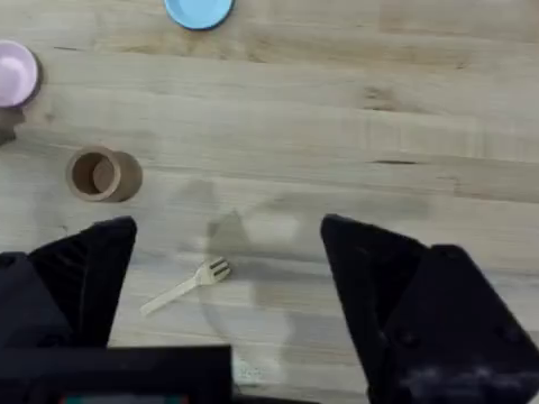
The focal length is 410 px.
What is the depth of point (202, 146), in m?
0.476
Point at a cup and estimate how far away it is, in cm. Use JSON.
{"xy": [101, 174], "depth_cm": 45.9}
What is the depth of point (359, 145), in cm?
46.9
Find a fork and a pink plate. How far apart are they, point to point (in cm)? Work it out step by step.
Fork: at (185, 285), depth ≈ 46.7 cm
Pink plate: at (8, 74), depth ≈ 48.3 cm
Offset across the image ≈ 32.3 cm
Depth offset = 48.3 - 46.7 = 1.6 cm
Total distance = √(offset across the image² + depth offset²) = √(32.3² + 1.6²) = 32.3 cm
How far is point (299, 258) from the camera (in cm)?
46.6
